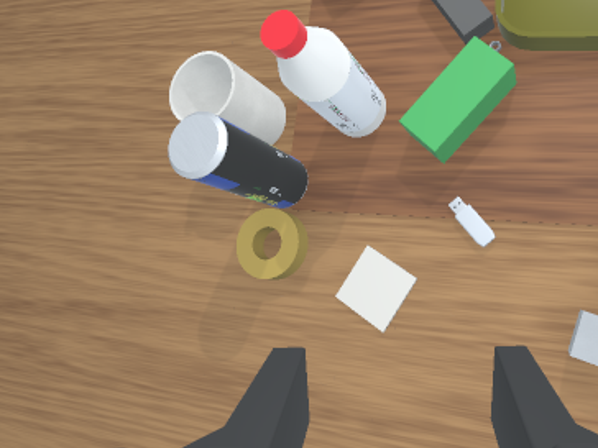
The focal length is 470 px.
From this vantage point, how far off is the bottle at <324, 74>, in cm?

35.6 cm

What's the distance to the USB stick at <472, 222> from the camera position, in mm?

384 mm

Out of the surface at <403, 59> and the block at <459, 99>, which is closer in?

the block at <459, 99>

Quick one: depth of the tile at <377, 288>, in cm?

42.4 cm

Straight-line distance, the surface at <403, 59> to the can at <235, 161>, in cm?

19.9 cm

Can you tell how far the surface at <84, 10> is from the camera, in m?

0.682 m

